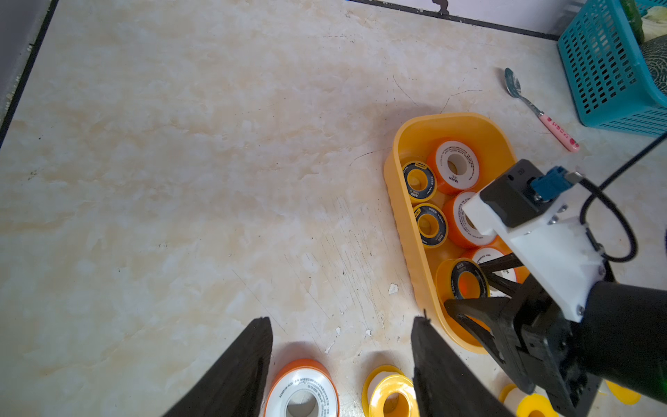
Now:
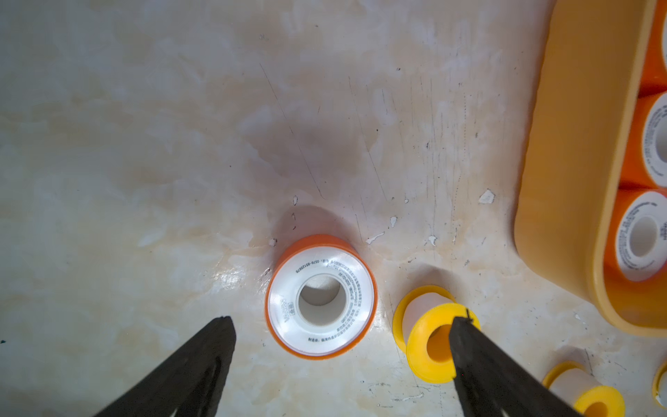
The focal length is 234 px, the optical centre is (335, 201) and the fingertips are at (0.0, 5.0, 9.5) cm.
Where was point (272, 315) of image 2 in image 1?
out of view
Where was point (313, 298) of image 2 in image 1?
[299, 411]
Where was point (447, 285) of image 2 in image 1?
[391, 361]
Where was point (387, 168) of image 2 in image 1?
[323, 297]
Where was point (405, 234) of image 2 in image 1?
[349, 336]
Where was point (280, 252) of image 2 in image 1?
[268, 385]
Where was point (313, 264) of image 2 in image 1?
[289, 386]
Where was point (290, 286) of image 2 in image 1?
[278, 409]
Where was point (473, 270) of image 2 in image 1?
[405, 342]
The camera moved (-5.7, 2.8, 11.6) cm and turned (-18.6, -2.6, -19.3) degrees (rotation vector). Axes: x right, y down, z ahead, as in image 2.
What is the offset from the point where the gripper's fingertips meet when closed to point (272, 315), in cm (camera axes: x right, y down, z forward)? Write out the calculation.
In image 1: out of view, so can't triangulate
Depth ≈ 13.9 cm
Right of the camera ≈ -3.7 cm
Down from the camera ≈ 6.3 cm
From the fingertips = (right, down, depth) - fingertips = (-3.7, 6.3, 13.9) - (0.0, 5.0, 9.5) = (-3.7, 1.3, 4.4) cm
If I closed now, would that point be between the fingertips? no
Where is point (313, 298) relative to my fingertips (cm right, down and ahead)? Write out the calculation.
In image 1: (299, 411)
Lens distortion: small, but non-square pixels can throw off triangulation
Depth ≈ 16.7 cm
Right of the camera ≈ -1.6 cm
Down from the camera ≈ 6.5 cm
From the fingertips = (right, down, depth) - fingertips = (-1.6, 6.5, 16.7) - (0.0, 5.0, 9.5) = (-1.6, 1.5, 7.2) cm
If I closed now, would that point be between the fingertips? no
